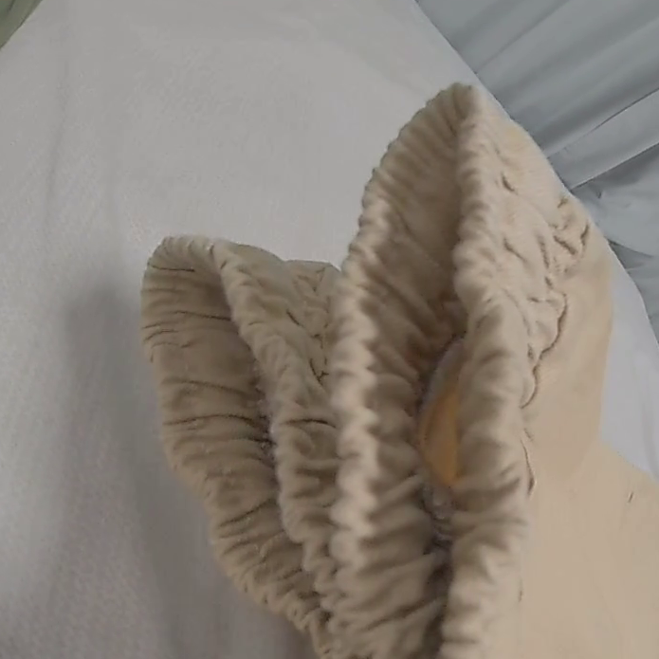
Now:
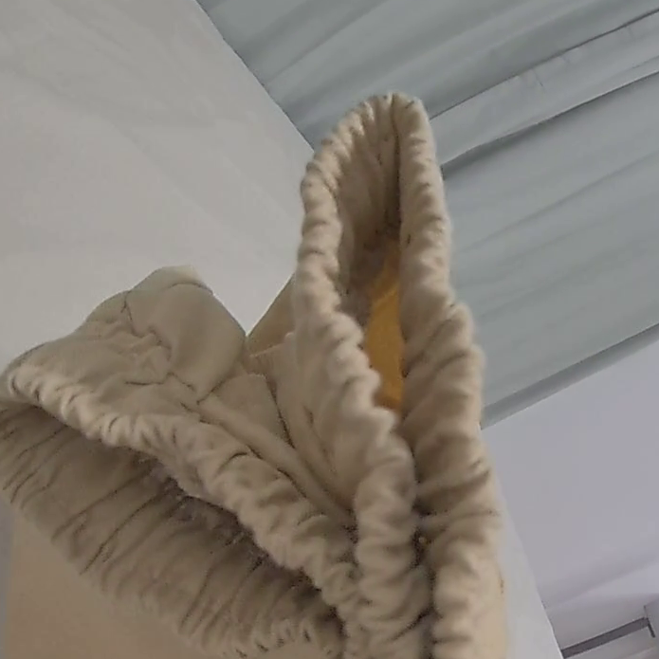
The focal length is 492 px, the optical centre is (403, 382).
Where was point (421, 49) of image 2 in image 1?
[626, 31]
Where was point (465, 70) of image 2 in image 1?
out of view
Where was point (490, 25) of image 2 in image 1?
out of view
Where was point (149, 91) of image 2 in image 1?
[417, 74]
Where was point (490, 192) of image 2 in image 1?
out of view
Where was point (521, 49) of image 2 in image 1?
out of view
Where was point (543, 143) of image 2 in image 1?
out of view
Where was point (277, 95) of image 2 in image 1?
[487, 83]
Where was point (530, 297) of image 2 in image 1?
out of view
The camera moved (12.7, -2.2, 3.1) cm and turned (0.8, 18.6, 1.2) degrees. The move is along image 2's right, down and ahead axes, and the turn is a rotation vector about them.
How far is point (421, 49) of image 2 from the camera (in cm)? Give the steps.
Match in image 1: (626, 31)
Lens distortion: too large to triangulate
Estimated depth ≈ 100.6 cm
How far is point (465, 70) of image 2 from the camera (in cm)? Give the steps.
Match in image 1: out of view, so can't triangulate
Estimated depth ≈ 107.4 cm
